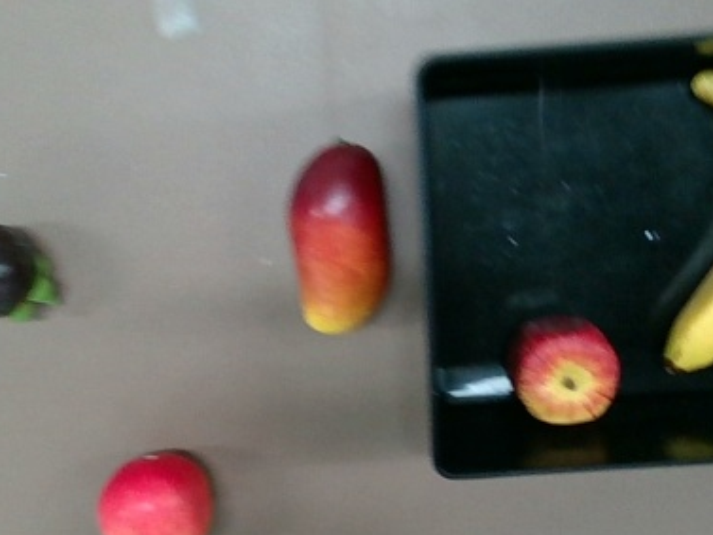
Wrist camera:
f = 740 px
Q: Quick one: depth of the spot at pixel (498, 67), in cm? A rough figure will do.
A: It's about 42 centimeters away.
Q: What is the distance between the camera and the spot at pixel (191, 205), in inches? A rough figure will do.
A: 20 inches.
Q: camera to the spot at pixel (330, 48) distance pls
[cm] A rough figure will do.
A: Maybe 48 centimeters.
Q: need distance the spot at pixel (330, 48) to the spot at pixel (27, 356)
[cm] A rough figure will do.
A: I get 30 centimeters.
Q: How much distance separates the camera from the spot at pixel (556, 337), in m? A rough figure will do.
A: The camera is 0.46 meters from the spot at pixel (556, 337).
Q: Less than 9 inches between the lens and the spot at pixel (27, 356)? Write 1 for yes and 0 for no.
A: 0
